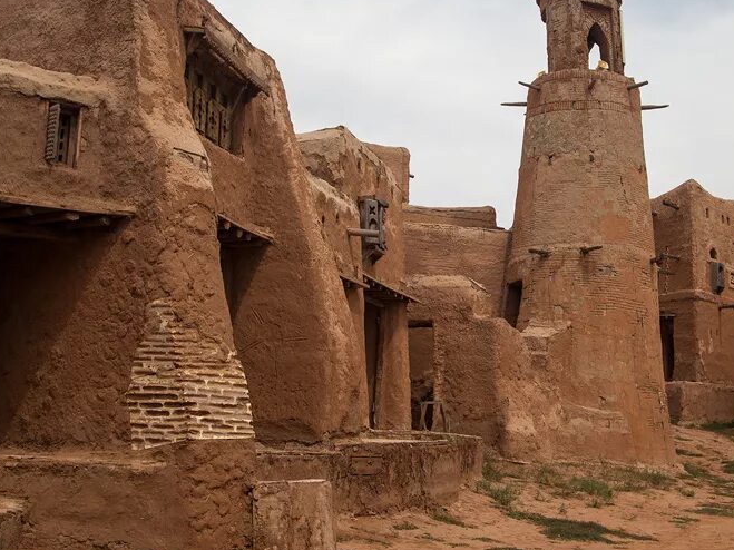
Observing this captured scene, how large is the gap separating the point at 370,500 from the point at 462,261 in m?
13.9

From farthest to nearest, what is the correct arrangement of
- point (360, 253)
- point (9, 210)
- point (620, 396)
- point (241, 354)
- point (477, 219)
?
1. point (477, 219)
2. point (620, 396)
3. point (360, 253)
4. point (241, 354)
5. point (9, 210)

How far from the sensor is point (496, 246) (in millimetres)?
25871

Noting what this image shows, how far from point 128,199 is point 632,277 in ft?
50.2

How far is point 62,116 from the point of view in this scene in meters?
10.7

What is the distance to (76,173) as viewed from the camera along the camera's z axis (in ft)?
34.5

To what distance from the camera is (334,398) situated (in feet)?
44.4

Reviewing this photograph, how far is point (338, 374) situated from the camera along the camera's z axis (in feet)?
44.8

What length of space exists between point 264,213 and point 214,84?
167cm

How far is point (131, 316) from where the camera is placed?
1016cm

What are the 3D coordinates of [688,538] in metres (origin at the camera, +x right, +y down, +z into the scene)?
(4.14, 3.39, 14.21)

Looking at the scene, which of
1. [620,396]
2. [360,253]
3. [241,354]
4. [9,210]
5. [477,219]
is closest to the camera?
[9,210]

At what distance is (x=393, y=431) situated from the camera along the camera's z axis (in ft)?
54.7

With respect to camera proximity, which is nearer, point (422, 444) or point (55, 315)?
point (55, 315)

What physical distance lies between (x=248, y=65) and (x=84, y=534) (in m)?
6.79

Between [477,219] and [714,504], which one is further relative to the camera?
[477,219]

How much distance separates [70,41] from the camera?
11.3 meters

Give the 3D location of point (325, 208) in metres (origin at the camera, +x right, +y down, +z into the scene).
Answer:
(-0.59, -0.96, 16.10)

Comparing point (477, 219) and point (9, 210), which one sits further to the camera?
point (477, 219)

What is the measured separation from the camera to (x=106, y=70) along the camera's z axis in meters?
11.0

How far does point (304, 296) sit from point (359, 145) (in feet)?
18.9

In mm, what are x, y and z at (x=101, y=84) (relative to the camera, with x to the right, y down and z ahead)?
(-2544, -1843, 10885)

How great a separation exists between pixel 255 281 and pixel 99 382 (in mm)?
3728
